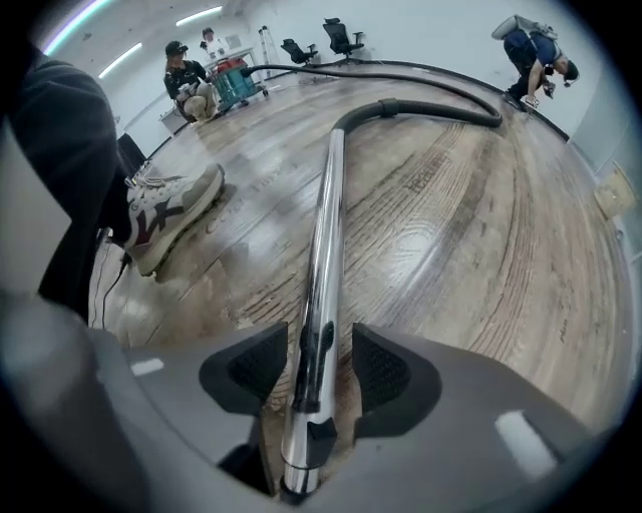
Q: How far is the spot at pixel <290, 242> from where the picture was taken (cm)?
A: about 17.8 centimetres
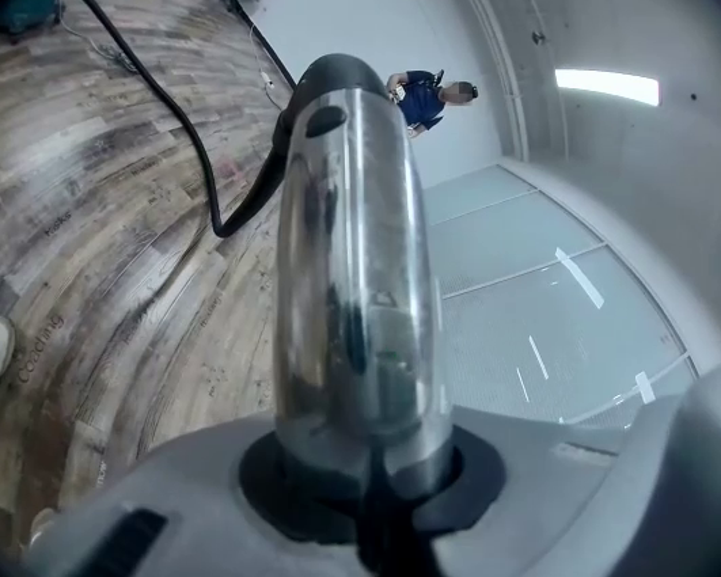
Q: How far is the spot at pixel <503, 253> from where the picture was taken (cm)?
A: about 162.9 centimetres
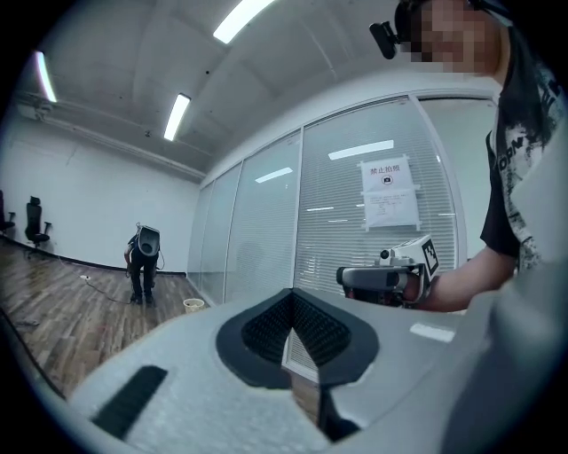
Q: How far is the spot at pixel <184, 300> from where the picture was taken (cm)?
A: about 176.5 centimetres
